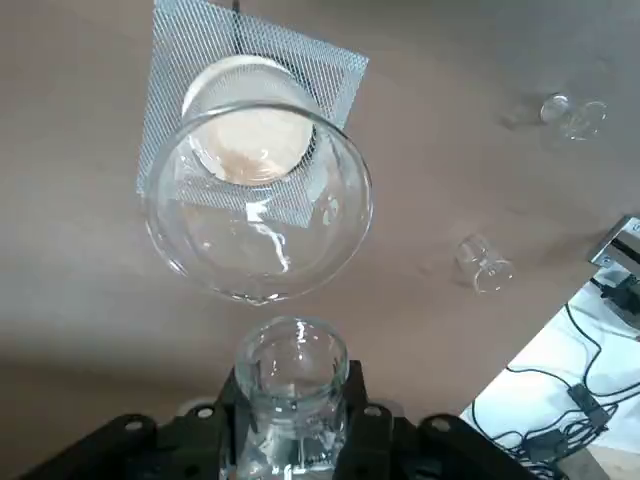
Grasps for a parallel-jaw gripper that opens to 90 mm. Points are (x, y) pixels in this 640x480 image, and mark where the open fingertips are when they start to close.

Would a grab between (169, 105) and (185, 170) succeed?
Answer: No

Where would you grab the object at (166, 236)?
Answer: [[136, 199], [219, 194]]

